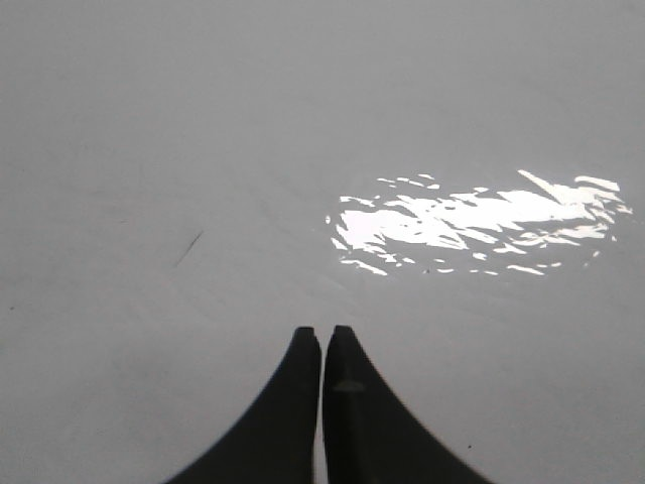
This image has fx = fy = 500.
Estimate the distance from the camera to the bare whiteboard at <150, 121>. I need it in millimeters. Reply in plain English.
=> Looks like 218 millimeters.
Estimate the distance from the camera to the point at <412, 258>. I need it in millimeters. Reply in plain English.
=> Looks like 190 millimeters.
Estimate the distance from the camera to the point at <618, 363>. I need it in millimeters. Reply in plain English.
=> Looks like 171 millimeters.
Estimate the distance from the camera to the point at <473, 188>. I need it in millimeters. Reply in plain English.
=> Looks like 204 millimeters.
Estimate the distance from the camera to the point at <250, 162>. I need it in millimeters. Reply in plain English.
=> Looks like 212 millimeters.
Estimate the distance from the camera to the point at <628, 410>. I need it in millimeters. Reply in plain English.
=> Looks like 165 millimeters.
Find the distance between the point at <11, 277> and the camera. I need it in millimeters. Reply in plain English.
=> The camera is 190 millimeters from the point at <11, 277>.
